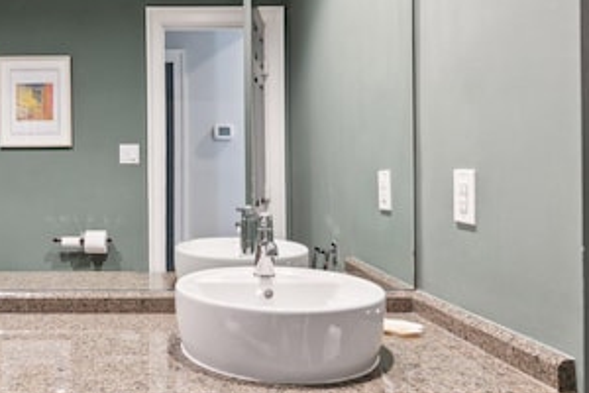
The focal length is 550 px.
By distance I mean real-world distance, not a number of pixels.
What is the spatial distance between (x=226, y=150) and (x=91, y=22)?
1.65 feet

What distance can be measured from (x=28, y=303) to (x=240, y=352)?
2.32ft

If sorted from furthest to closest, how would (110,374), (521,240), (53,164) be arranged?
(53,164)
(521,240)
(110,374)

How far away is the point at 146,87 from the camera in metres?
1.40

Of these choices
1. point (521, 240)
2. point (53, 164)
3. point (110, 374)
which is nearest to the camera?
point (110, 374)

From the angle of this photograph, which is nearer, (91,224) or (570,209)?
(570,209)

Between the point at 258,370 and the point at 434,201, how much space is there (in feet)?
2.19

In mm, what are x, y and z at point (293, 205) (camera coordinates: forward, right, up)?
(1503, -16, -22)

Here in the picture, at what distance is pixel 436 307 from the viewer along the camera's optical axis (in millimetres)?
1403

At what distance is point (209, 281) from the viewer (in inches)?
47.9

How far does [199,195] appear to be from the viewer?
4.69 ft

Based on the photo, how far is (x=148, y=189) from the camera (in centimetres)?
142

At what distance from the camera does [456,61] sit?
4.34ft

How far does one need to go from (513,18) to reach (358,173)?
56 centimetres

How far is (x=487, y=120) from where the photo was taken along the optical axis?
1.22 metres

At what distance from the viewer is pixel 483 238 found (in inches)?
49.3

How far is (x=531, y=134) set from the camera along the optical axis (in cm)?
110

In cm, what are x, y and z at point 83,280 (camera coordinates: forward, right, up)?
(141, -57, -23)

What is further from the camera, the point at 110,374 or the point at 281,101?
the point at 281,101

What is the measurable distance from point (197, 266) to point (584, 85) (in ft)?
3.52

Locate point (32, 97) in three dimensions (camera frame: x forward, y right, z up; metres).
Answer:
(1.35, -0.70, 0.26)

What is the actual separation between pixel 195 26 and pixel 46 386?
0.97 metres
